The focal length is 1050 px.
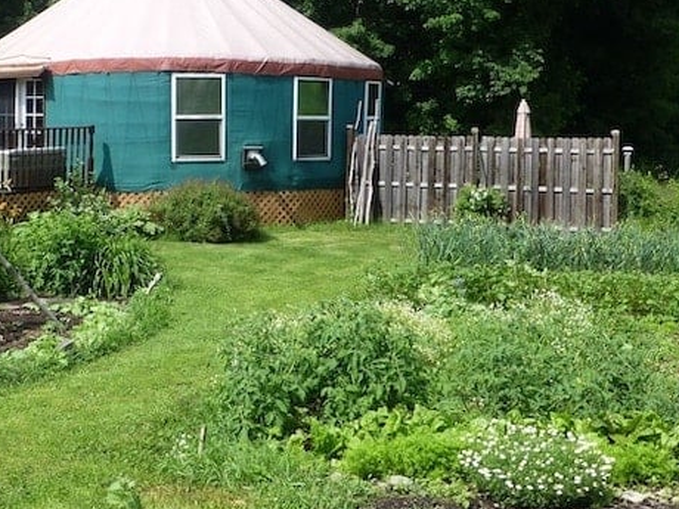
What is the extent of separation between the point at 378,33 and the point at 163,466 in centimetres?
1686

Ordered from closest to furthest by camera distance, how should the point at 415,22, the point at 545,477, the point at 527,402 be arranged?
the point at 545,477 → the point at 527,402 → the point at 415,22

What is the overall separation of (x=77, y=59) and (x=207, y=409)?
1010 cm

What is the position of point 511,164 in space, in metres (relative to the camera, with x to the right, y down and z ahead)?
(2.51, -1.35, 15.73)

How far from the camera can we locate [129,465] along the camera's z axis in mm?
5022

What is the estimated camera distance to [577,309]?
309 inches

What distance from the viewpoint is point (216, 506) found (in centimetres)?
443

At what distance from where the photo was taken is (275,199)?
51.0 ft

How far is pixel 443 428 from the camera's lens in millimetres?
5111

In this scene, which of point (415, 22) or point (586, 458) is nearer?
point (586, 458)

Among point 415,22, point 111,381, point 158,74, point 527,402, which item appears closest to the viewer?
point 527,402

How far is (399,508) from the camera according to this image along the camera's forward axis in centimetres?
448

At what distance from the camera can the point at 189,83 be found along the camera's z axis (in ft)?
48.4

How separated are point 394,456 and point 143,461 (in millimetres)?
1229

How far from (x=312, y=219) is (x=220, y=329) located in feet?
26.8

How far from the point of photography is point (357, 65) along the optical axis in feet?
54.6

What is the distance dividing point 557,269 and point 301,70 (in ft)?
22.1

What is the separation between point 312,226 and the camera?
1557 centimetres

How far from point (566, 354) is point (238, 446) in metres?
1.91

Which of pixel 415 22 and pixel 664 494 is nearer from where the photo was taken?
pixel 664 494

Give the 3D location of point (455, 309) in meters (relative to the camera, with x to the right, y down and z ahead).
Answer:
(0.84, 0.39, 7.95)

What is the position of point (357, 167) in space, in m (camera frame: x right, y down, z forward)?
(0.27, -1.37, 16.38)

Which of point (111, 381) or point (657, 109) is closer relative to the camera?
point (111, 381)
